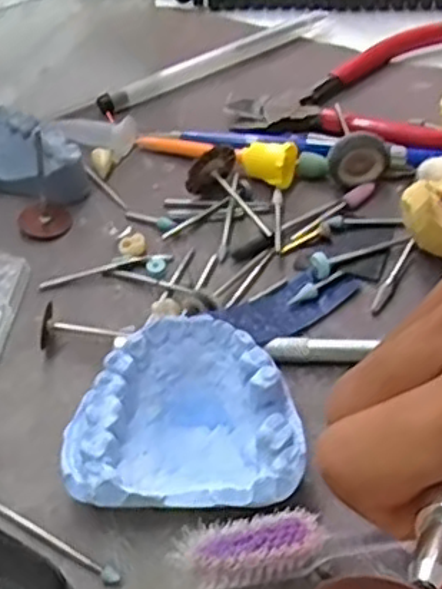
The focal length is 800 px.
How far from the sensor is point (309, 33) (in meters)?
0.404

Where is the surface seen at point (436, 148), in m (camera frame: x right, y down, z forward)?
(0.087, -0.059, 0.325)

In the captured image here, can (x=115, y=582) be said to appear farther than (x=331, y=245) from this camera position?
No

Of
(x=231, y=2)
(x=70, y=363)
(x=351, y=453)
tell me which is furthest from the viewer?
(x=231, y=2)

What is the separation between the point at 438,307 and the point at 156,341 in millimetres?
106

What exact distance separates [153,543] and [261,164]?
158 mm

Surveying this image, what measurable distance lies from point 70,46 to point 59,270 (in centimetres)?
13.9

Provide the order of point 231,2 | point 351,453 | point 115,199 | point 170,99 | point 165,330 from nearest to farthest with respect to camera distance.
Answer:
point 351,453, point 165,330, point 115,199, point 170,99, point 231,2

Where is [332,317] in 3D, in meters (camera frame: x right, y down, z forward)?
(0.040, 0.008, 0.288)

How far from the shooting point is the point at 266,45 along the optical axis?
0.395m

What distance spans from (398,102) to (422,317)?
0.215 m

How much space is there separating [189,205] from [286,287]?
0.058 metres

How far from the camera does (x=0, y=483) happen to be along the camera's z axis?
252 millimetres

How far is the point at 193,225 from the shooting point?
321mm

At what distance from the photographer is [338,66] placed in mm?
375

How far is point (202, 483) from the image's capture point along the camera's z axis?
238mm

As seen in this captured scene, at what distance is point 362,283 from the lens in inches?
11.67

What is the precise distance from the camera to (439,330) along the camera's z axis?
0.559 ft

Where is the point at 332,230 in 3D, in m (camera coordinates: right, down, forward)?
(0.044, -0.025, 0.314)

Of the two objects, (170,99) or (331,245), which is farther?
(170,99)

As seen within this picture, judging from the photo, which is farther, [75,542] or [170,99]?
[170,99]

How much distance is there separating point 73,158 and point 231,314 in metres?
0.096

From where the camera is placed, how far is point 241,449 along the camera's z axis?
0.240 m
